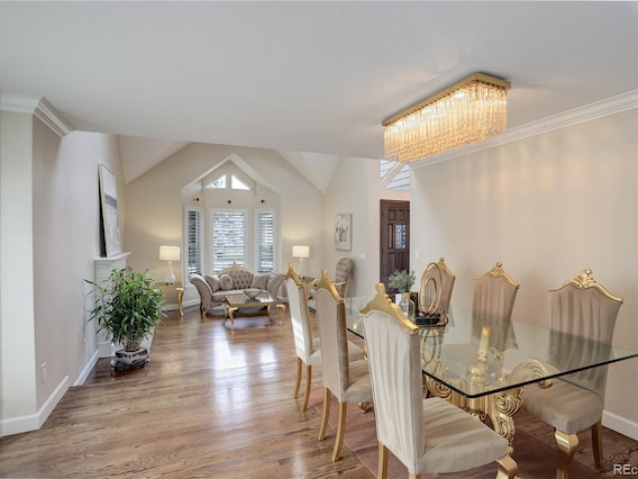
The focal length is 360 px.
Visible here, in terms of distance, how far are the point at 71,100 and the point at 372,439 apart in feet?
10.6

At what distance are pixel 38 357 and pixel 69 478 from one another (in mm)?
983

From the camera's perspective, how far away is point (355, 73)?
218 cm

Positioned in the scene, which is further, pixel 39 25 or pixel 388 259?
pixel 388 259

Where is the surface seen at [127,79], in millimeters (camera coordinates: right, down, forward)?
(-1180, -988, 2272)

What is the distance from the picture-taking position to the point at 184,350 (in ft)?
15.3

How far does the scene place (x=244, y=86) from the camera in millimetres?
2379

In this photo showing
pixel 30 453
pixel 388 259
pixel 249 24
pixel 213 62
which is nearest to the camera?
pixel 249 24

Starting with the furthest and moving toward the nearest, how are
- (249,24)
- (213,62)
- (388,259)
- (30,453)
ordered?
(388,259), (30,453), (213,62), (249,24)

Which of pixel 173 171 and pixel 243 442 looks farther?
pixel 173 171

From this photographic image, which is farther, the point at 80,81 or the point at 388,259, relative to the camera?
the point at 388,259

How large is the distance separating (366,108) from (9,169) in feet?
8.51

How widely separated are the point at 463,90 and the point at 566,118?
4.17 ft

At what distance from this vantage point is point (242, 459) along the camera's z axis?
2.34 meters

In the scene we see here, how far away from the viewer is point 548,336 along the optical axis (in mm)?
2461

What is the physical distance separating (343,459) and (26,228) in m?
2.70

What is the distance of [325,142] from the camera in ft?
12.7

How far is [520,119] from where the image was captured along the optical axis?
304 centimetres

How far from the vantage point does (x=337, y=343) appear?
226 cm

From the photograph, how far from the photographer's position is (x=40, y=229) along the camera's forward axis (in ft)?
9.13

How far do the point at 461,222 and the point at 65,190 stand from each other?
154 inches

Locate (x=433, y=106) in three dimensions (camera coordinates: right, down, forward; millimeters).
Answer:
(793, -922, 2502)

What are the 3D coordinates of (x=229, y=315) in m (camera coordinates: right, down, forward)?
(-1.48, 1.26, 6.07)
